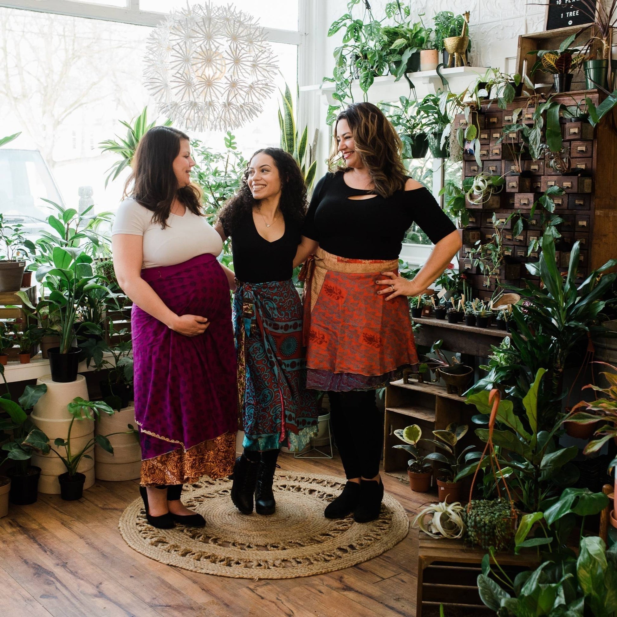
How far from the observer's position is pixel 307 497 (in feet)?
11.0

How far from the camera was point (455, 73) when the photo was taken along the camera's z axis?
12.0 feet

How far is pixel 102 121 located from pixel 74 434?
69.6 inches

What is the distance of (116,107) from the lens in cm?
410

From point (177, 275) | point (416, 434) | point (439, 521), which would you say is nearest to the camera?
point (439, 521)

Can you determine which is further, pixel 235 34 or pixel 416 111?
pixel 416 111

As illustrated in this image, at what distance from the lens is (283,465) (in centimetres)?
378

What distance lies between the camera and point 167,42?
9.19 feet

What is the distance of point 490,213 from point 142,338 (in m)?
1.67

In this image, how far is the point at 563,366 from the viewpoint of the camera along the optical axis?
110 inches

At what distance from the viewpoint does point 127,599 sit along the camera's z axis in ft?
8.12

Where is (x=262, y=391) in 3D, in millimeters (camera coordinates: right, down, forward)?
(-187, 337, 2959)

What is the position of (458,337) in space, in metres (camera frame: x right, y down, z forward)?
(0.70, 0.14, 3.38)

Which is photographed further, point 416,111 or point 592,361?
point 416,111

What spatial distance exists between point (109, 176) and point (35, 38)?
31.0 inches

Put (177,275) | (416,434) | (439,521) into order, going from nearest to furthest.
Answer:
(439,521)
(177,275)
(416,434)

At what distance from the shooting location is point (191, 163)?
2.85 m

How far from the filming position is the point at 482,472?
302cm

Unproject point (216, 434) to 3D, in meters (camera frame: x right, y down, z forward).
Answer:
(-0.37, 0.50, 2.90)

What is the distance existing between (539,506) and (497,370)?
636 mm

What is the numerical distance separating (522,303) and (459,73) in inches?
51.6

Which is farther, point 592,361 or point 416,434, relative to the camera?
point 416,434

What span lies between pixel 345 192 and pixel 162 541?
5.09ft
